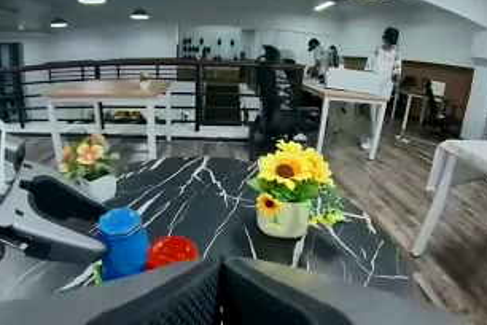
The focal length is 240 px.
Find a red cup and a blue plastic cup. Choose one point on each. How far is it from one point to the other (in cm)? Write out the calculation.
Red cup: pixel (172, 249), depth ≈ 21.6 cm
Blue plastic cup: pixel (123, 231), depth ≈ 22.7 cm
Offset in the image plane ≈ 5.5 cm
Depth offset = 22.7 - 21.6 = 1.1 cm
Total distance = √(offset in the image plane² + depth offset²) = √(5.5² + 1.1²) = 5.6 cm
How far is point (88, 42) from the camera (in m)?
4.483
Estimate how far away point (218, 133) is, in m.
3.223
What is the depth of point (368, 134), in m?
2.955
